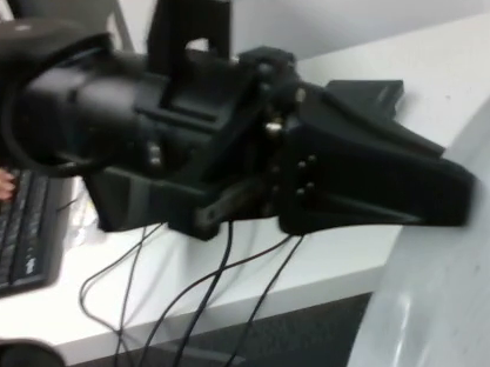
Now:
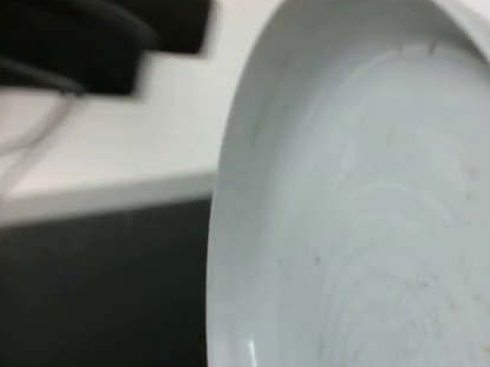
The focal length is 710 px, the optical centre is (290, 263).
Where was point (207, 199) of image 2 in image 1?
hidden
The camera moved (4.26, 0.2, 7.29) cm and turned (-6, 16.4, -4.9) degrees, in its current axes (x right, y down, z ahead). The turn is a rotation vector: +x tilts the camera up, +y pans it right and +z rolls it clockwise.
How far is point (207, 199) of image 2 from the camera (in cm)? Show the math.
In image 1: hidden, so can't triangulate
Depth ~ 69.0 cm
